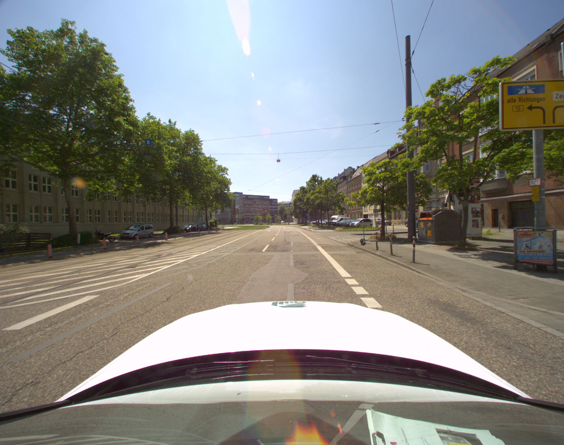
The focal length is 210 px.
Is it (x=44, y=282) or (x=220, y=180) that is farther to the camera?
(x=220, y=180)

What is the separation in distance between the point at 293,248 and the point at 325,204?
25774 millimetres

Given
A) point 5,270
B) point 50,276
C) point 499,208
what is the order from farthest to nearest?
point 499,208 > point 5,270 > point 50,276

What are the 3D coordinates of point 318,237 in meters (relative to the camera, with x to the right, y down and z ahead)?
(2.93, 1.46, 18.98)

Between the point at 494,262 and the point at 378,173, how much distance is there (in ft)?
32.4

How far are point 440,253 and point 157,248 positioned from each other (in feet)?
49.1

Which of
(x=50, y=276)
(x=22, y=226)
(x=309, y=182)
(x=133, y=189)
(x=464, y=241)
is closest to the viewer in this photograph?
(x=50, y=276)

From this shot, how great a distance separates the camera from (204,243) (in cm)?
1603

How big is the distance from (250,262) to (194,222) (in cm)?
6402

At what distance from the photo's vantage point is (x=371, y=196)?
13874 mm

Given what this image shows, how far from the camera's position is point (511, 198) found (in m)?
20.5

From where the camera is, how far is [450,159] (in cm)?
1056

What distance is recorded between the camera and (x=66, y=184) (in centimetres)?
2266

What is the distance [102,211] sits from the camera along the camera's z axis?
107ft

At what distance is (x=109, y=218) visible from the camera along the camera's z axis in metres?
34.4

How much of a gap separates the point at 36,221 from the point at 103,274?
31993mm

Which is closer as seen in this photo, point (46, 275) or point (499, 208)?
point (46, 275)

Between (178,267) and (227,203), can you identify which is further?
(227,203)

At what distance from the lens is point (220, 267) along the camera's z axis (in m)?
7.09

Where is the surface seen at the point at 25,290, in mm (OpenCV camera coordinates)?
(-6169, 1615, 5000)

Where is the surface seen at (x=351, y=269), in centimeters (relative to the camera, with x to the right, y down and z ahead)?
(201, 148, 652)

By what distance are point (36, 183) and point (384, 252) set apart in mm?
36773

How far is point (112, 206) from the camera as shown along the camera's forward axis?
114 feet
